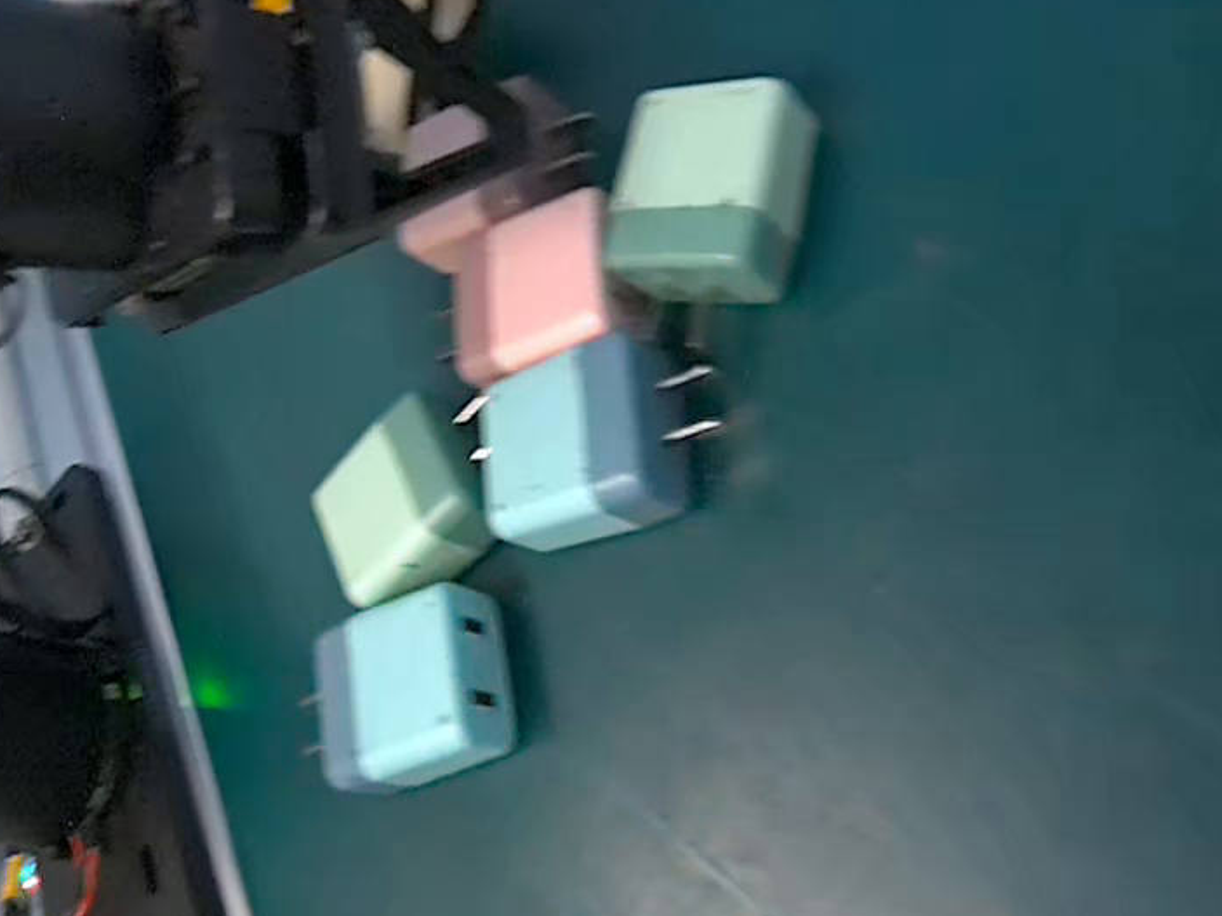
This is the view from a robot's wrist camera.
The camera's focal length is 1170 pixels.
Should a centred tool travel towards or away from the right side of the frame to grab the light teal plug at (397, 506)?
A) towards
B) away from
B) away from
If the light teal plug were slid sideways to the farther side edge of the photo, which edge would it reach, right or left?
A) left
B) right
B) right
